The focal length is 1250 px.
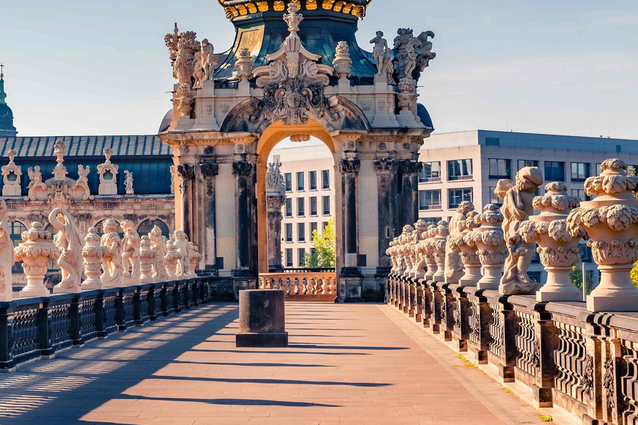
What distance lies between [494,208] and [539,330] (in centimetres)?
578

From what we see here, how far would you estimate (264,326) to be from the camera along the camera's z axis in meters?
22.4

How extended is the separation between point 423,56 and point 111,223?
19397 millimetres

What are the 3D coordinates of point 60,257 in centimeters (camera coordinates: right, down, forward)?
(-516, 90, 2493)

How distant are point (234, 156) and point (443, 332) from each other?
22.4 meters

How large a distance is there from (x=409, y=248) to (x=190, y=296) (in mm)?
9376

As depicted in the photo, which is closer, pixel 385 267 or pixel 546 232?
pixel 546 232

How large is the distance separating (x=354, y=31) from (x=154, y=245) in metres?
17.1

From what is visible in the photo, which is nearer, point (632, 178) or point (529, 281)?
point (632, 178)

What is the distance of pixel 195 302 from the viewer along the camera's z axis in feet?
138

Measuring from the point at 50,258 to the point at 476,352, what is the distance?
8209 millimetres

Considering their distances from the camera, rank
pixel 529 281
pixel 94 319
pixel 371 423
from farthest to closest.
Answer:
pixel 94 319, pixel 529 281, pixel 371 423

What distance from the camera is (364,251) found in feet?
150

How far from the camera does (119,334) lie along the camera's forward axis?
1034 inches

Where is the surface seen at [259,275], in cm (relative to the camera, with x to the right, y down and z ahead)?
(-228, 241, 4791)

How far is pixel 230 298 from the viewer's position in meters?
45.6

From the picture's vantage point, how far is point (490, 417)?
12770 millimetres

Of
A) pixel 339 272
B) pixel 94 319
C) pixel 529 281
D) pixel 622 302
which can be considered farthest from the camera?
pixel 339 272

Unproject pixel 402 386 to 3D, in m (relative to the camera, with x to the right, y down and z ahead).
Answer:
(1.04, 2.18, 15.91)

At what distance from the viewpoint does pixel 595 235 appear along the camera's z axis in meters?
10.4

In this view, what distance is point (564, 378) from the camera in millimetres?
12399

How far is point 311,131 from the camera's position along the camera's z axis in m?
50.3
